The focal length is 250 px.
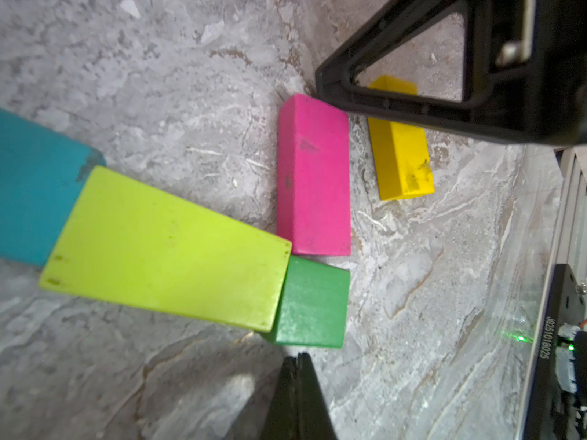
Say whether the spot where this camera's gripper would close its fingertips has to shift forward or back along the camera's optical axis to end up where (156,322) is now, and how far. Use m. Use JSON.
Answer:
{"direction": "back", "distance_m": 0.018}

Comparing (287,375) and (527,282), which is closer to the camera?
(287,375)

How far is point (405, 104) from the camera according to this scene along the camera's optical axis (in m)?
0.096

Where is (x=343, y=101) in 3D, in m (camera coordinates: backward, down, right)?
(-0.108, -0.048, 0.022)

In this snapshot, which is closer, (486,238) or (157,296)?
(157,296)

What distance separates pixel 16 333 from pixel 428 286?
17.6 cm

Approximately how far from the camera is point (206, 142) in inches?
3.58

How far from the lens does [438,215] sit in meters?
0.163

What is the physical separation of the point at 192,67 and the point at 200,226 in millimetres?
59

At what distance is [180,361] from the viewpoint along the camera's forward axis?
7.8cm

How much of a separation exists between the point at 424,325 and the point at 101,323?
153 mm

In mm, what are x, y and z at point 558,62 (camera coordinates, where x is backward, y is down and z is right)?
(-70, -42, 75)

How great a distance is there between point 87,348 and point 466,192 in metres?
0.228

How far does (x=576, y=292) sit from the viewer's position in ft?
0.879

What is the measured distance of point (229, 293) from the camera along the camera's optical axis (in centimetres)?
7.4

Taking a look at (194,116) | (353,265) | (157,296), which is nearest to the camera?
(157,296)

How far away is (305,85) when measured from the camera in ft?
0.388

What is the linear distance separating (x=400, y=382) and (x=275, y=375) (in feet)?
0.249

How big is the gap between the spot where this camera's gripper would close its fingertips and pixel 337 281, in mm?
34

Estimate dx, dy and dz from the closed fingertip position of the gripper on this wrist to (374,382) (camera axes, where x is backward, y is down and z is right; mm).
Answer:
(-24, 22, 38)

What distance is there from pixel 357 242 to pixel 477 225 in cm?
13.0

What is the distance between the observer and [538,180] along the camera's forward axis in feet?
0.904

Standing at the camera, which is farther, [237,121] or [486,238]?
[486,238]

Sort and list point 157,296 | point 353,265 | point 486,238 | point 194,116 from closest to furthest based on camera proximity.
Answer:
1. point 157,296
2. point 194,116
3. point 353,265
4. point 486,238

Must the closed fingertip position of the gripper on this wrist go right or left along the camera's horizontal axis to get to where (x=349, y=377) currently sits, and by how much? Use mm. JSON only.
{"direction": "right", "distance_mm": 24}

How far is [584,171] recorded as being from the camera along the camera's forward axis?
37.7cm

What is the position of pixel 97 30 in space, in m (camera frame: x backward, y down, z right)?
(-0.078, -0.055, -0.061)
